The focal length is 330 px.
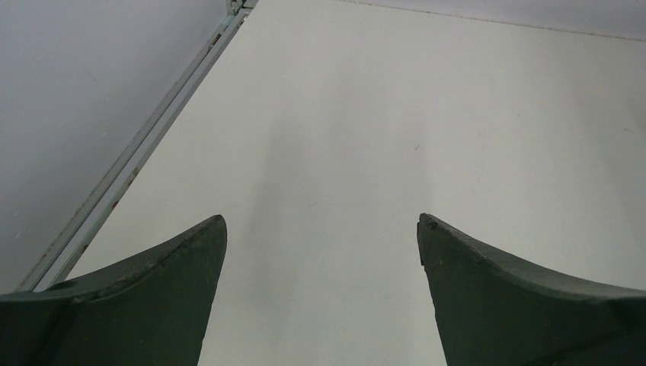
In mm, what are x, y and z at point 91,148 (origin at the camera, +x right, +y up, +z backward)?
(-227, 35, -316)

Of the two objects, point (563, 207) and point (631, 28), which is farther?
point (631, 28)

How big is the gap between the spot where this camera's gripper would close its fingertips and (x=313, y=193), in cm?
13.0

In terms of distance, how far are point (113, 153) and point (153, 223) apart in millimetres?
135

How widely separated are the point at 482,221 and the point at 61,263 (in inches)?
13.67

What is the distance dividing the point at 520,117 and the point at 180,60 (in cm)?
41.1

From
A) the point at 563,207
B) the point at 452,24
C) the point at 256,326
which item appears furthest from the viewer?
the point at 452,24

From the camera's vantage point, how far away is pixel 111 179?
0.319 m

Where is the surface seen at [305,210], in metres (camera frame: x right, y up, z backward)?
(-0.016, -0.022, -0.268)

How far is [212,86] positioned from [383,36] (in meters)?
0.224

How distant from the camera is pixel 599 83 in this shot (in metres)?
0.376

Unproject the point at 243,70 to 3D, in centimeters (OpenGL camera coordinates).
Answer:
(-9.2, 12.9, -37.0)

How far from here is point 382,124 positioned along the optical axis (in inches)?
12.95

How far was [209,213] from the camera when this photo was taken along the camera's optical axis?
0.866ft

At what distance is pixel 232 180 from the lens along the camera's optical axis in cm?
28.4

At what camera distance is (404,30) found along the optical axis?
42.9 centimetres

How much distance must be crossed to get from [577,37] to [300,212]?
1.484ft

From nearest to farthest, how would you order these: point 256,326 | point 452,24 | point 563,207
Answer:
1. point 256,326
2. point 563,207
3. point 452,24

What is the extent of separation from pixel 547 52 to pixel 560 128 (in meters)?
0.142

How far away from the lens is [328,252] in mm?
248

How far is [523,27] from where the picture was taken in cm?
44.7

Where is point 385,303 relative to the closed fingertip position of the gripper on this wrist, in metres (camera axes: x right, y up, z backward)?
(0.044, -0.065, -0.078)

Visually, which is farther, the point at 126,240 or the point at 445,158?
the point at 445,158

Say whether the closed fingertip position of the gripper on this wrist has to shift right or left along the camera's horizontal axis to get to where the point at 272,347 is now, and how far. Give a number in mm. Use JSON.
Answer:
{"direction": "left", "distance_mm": 32}

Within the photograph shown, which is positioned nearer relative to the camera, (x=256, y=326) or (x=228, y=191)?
(x=256, y=326)

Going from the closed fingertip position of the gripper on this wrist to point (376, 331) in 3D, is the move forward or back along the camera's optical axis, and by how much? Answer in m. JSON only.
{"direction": "forward", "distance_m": 0.067}

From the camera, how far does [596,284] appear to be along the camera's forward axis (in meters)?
0.072
